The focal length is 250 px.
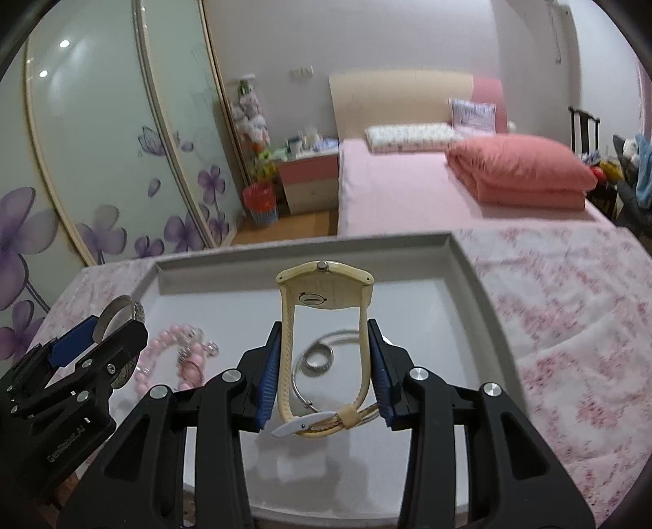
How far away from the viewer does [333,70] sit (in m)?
1.507

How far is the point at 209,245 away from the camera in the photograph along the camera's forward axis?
5.083 feet

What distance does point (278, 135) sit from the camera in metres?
1.863

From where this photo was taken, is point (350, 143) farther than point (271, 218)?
No

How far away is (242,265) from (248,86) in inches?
74.93

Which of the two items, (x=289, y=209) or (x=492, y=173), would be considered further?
(x=289, y=209)

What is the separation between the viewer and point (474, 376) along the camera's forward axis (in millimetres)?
130

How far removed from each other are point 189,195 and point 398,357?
1.578m

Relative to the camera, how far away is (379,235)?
8.53 inches

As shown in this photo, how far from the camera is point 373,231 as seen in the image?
32.86 inches

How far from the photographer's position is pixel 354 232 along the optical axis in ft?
2.762

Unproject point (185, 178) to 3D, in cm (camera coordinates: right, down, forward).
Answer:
(-83.6, -51.1, 127.2)

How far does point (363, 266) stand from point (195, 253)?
0.179 m

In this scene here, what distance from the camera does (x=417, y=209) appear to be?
35.37 inches

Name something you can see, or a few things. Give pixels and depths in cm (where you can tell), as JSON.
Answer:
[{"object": "tray", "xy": [306, 248], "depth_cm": 22.9}, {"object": "ring", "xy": [320, 358]}, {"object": "cream watch", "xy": [326, 285], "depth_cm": 11.5}]

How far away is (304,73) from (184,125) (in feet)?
3.259

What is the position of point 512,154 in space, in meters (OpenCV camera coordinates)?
(0.747, -0.441, 0.732)

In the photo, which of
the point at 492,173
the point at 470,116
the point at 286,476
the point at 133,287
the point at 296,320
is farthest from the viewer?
the point at 470,116
